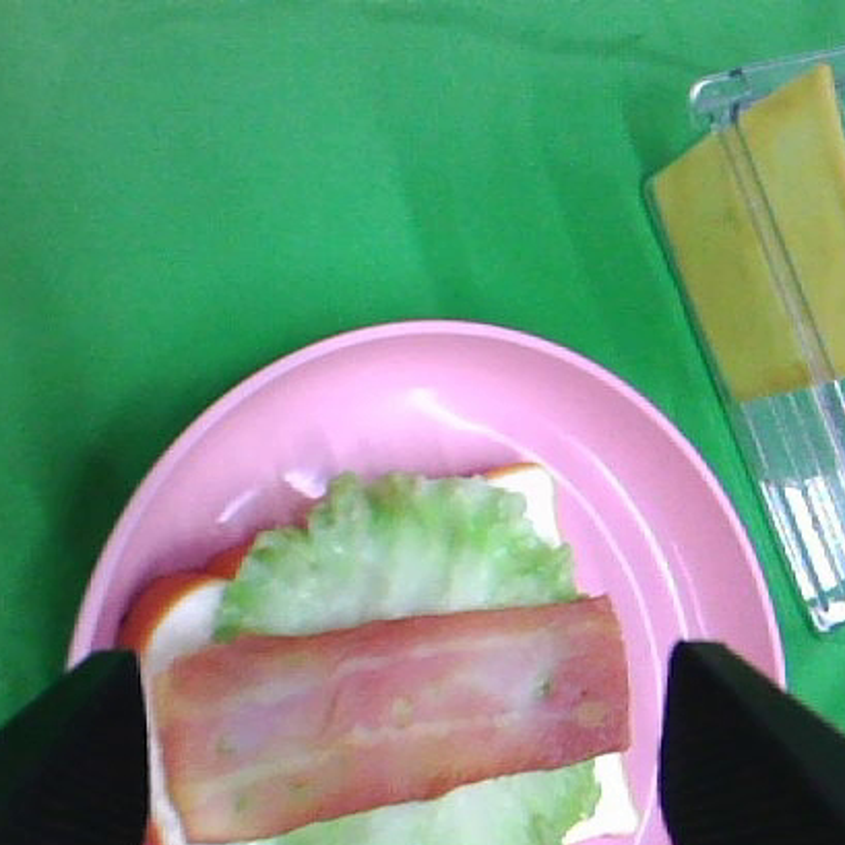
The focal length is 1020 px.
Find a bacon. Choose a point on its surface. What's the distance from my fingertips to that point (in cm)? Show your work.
Where the fingertips would meet: pixel (400, 719), depth: about 12.1 cm
Bacon: pixel (284, 732), depth: about 23.5 cm
Ahead = object depth - fingertip depth = 23.5 - 12.1 = 11.4 cm
Right of the fingertips: about -2.7 cm
Down from the fingertips: about 3.3 cm
Total distance = sqrt(ahead^2 + right^2 + down^2) = sqrt(11.4^2 + (-2.7)^2 + 3.3^2) = 12.2 cm
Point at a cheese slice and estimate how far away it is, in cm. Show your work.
Pixel: (773, 346)
Edge pixels: (738, 123), (826, 379)
Size in the image = sqrt((826 - 738)^2 + (379 - 123)^2) = 271 px
Actual size: about 8.3 cm
Depth = focal length * actual size / size in the image = 1020 * 8.3 / 271 = 31.2 cm
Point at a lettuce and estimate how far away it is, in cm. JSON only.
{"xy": [393, 546], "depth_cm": 26.1}
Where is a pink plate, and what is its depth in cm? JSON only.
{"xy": [439, 397], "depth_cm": 29.0}
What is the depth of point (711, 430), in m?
0.35
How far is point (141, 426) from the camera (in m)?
0.26
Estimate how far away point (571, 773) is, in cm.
27.5
